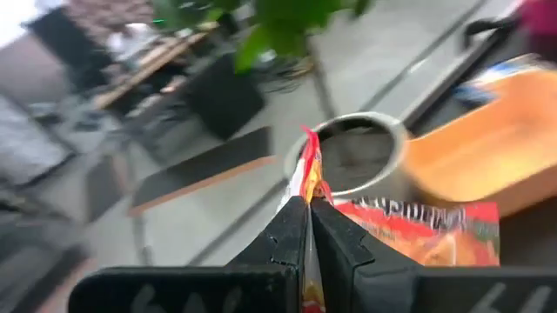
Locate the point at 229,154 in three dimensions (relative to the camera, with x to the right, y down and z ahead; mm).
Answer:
(-445, -41, 2431)

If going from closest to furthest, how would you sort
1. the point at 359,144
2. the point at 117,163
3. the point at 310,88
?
the point at 359,144
the point at 310,88
the point at 117,163

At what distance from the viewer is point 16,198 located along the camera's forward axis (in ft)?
8.251

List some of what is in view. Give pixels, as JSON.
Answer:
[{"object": "packet", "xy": [418, 229]}]

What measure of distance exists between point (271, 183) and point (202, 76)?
1.185 meters

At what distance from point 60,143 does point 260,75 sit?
2984 mm

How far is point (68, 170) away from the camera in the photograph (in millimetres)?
4097

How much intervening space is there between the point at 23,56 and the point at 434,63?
14.406ft

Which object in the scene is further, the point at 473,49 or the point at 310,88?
the point at 310,88

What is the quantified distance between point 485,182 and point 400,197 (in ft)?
0.468

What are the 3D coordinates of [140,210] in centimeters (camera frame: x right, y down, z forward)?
(-121.9, 44.9, 243.4)

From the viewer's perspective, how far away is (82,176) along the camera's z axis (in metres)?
3.712

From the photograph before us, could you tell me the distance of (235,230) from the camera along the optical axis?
5.737 feet

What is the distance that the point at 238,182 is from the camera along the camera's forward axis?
2.083 metres

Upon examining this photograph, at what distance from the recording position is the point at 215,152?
2561 millimetres

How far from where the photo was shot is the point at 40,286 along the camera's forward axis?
2.305 metres

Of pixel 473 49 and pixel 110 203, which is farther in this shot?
pixel 110 203

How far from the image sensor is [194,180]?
237.9cm
